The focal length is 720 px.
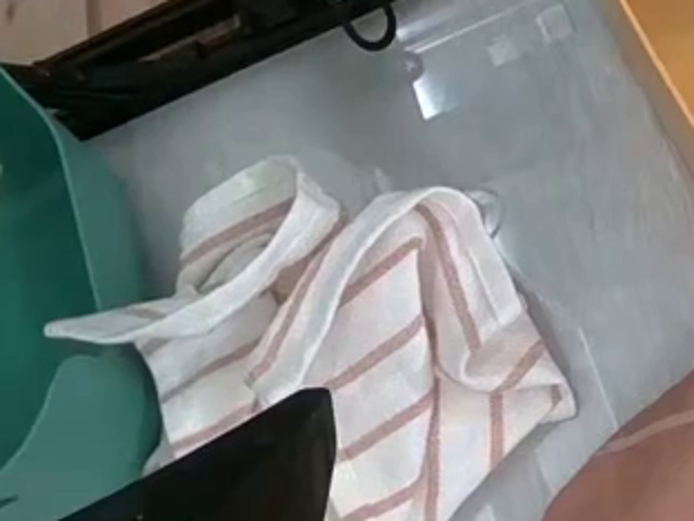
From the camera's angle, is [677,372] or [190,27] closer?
[677,372]

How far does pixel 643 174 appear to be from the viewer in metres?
0.389

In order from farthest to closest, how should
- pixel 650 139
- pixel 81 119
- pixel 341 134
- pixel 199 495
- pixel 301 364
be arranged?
pixel 81 119
pixel 341 134
pixel 650 139
pixel 301 364
pixel 199 495

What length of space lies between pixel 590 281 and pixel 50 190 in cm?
39.2

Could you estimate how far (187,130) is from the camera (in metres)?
0.549

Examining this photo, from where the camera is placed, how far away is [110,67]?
55.7 centimetres

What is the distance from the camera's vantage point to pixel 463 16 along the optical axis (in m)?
0.482

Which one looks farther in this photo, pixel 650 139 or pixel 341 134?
pixel 341 134

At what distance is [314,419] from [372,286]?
0.816ft

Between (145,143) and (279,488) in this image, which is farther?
(145,143)

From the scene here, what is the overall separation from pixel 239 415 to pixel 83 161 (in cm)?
20.6

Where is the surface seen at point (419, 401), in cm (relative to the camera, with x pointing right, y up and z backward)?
(3.6, -7.0, -35.3)

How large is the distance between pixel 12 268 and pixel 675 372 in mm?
460

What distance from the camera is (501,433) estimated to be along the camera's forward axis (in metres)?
0.349

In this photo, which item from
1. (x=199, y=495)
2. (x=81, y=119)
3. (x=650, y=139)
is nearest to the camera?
(x=199, y=495)

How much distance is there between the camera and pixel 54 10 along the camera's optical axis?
2.165 feet

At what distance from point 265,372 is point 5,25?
0.478 meters

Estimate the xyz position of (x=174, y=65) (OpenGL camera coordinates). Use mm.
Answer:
(-118, 137, -549)

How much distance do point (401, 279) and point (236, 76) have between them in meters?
0.270

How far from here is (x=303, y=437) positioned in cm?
9.4

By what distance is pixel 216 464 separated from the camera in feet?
0.269

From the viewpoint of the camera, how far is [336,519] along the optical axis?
348 millimetres

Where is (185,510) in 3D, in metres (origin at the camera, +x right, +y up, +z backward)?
(-0.015, -0.024, -0.071)
